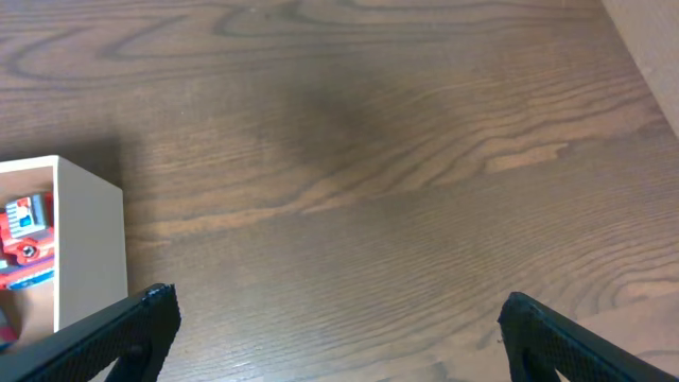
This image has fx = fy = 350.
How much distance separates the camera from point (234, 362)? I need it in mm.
It's 333 millimetres away.
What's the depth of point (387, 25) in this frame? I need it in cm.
It's 45.9 centimetres away.
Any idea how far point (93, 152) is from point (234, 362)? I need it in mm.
Around 275 millimetres.
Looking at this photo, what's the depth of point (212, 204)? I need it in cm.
Roughly 37.4 centimetres.
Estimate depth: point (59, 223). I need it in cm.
Its depth is about 26.3 centimetres.
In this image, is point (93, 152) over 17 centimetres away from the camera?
yes
